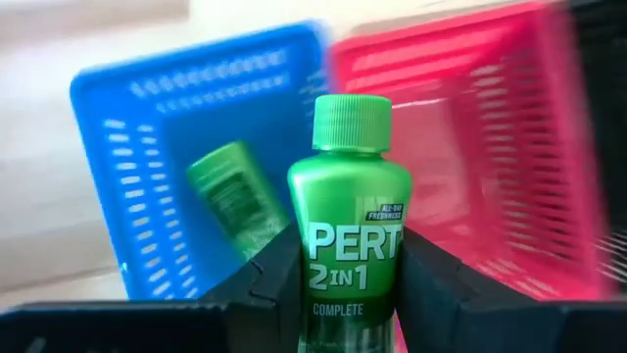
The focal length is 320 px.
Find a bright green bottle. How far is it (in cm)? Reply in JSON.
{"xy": [349, 186], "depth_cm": 7.6}
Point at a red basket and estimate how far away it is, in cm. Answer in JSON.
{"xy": [475, 73], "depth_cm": 21.8}
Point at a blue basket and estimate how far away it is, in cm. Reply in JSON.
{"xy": [167, 106], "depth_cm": 19.5}
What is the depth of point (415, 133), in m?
0.232
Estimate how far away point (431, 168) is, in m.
0.234
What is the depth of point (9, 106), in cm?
20.0
